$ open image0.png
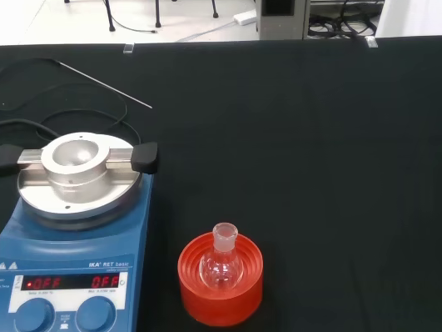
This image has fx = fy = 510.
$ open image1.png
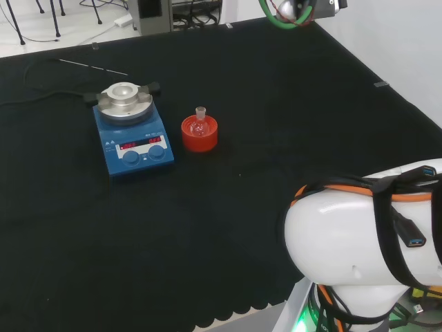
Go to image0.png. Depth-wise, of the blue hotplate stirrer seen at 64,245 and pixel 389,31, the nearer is the blue hotplate stirrer seen at 64,245.
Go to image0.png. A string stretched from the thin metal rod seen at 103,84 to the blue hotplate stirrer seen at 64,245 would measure 43.8 cm.
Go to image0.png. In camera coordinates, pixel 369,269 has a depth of 60.6 cm.
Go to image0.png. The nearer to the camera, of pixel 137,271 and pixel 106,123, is pixel 137,271.
